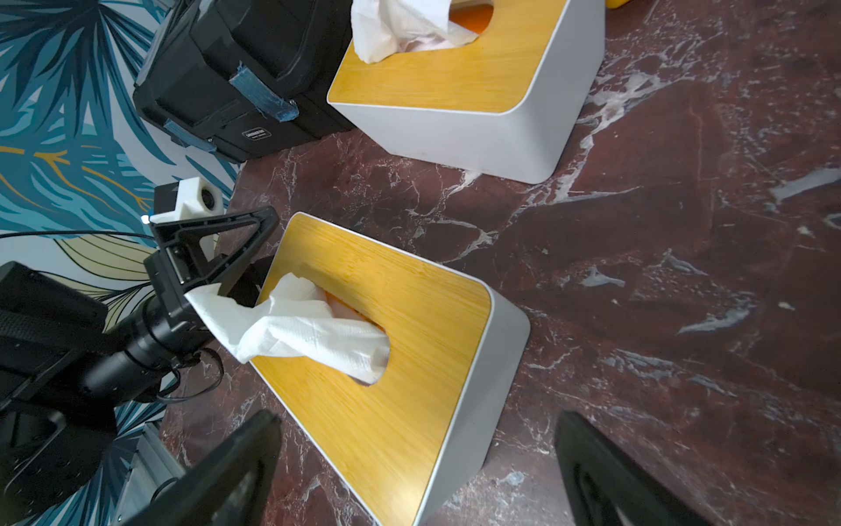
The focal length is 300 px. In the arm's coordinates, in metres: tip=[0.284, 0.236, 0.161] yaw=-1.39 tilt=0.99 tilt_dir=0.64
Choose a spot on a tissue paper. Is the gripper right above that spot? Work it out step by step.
Tissue paper: at (293, 325)
Going straight down, the gripper lands at: (531, 405)
Error right in the picture ≈ -0.088 m
Error up in the picture ≈ 0.040 m
Picture right, in the arm's axes = (cos(yaw), sin(yaw)) = (cos(-1.39), sin(-1.39)) = (0.180, -0.984)
Picture up, in the arm's axes = (-sin(yaw), cos(yaw)) = (0.984, 0.180)
Move = error right · picture right + error up · picture up = -0.088 · (0.180, -0.984) + 0.040 · (0.984, 0.180) = (0.024, 0.094) m
Target = tip + move = (0.284, 0.236) + (0.024, 0.094) = (0.308, 0.330) m
Length of the move = √(0.024² + 0.094²) = 0.097 m
Lined up (within 0.02 m)? 0.097 ≥ 0.02, so no
